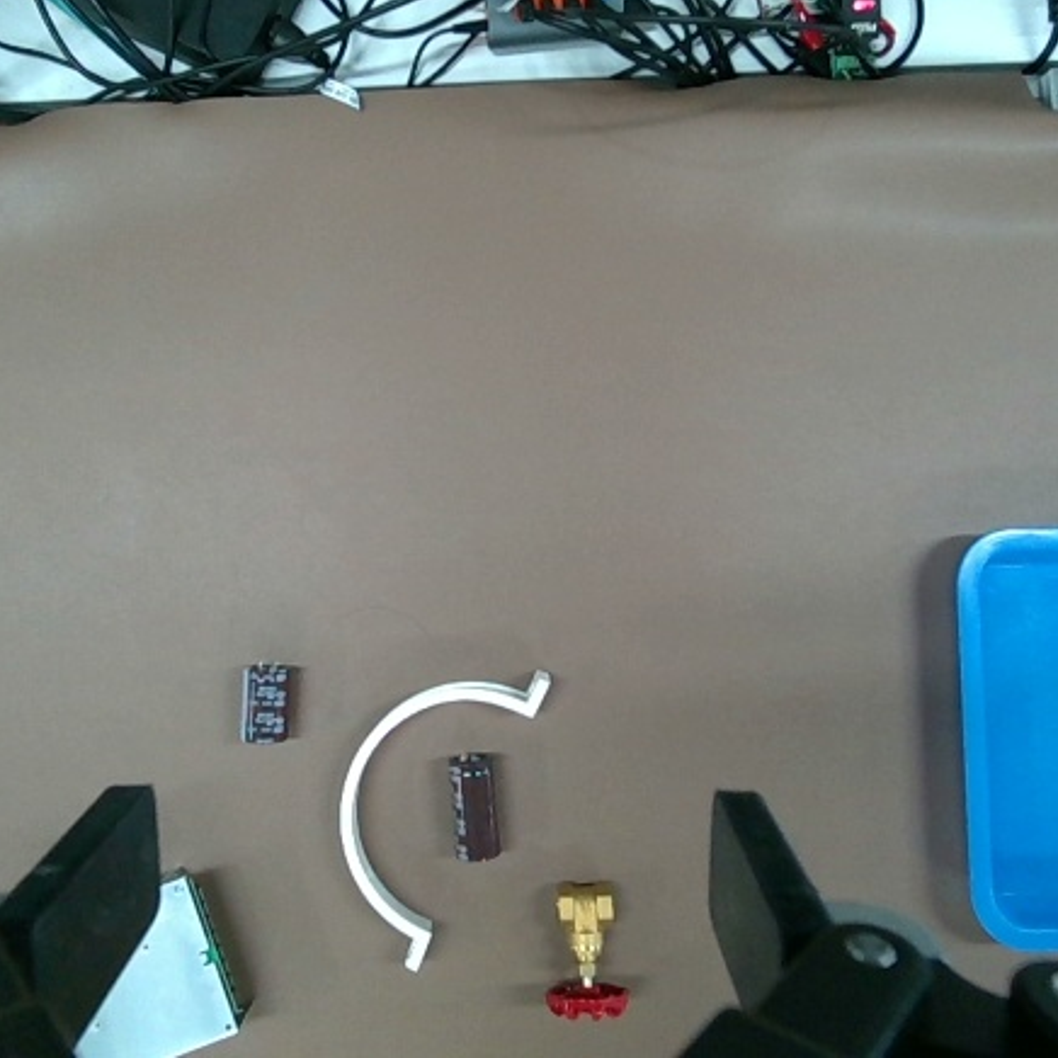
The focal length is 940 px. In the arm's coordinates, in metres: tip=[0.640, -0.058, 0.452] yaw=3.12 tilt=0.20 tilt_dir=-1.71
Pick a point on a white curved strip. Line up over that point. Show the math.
White curved strip: at (462, 692)
Going straight down, the gripper lands at: (464, 660)
Error right in the image ~ -0.002 m
Error up in the image ~ -0.019 m
Image right, in the arm's axes = (cos(yaw), sin(yaw)) = (cos(3.12), sin(3.12)) = (-1.000, 0.022)
Image up, in the arm's axes = (-sin(yaw), cos(yaw)) = (-0.022, -1.000)
Move = error right * image right + error up * image up = -0.002 * (-1.000, 0.022) + (-0.019) * (-0.022, -1.000) = (0.002, 0.019) m
Goal = tip + move = (0.640, -0.058) + (0.002, 0.019) = (0.642, -0.039) m
Length of the move = sqrt(0.002**2 + 0.019**2) = 0.019 m
Lined up to begin with (within 0.02 m)? 0.019 < 0.02, so yes
